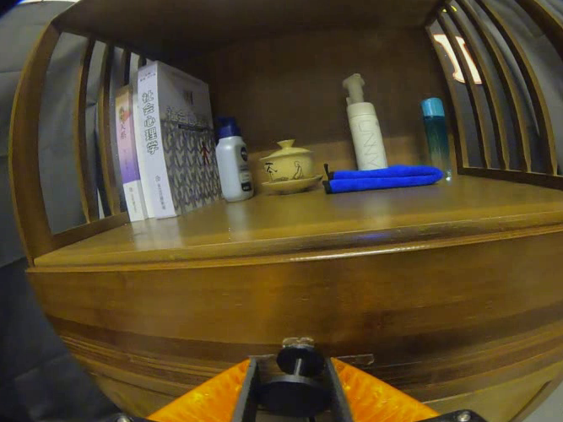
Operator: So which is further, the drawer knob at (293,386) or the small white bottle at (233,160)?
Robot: The small white bottle.
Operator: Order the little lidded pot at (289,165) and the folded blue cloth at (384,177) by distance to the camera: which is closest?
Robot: The folded blue cloth.
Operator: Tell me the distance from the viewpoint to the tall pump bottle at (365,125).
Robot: 0.383 m.
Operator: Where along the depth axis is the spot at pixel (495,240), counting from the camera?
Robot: 0.114 m.
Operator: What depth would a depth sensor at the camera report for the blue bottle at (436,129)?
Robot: 0.352 m.
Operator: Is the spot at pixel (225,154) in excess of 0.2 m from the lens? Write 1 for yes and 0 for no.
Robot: 1
